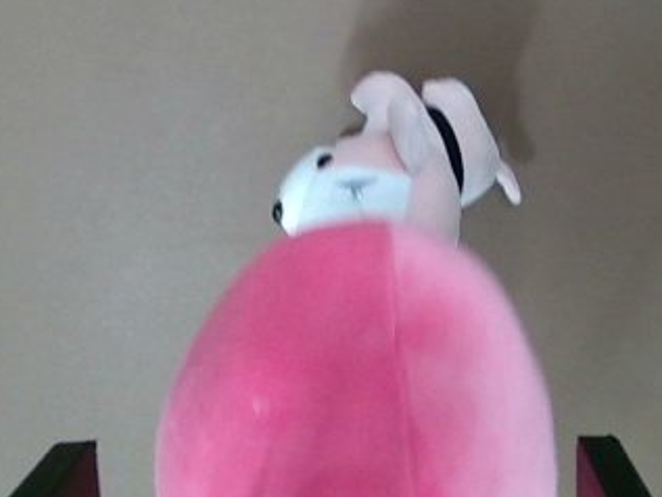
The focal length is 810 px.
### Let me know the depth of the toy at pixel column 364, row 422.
Looks like 8.9 inches.

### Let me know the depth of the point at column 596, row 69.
Looks like 22.7 inches.

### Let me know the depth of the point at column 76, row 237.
Looks like 26.8 inches.

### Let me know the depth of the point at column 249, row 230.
Looks like 26.3 inches.

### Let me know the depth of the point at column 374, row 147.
Looks like 19.4 inches.

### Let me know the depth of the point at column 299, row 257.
Looks like 10.3 inches.

